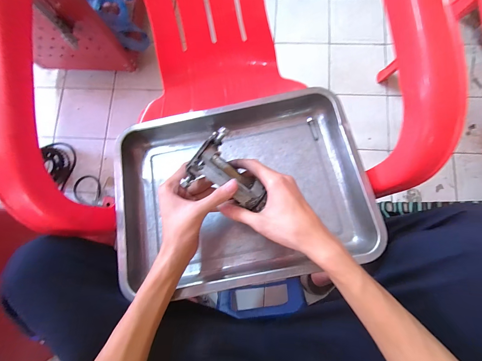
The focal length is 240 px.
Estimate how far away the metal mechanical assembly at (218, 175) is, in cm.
31.6
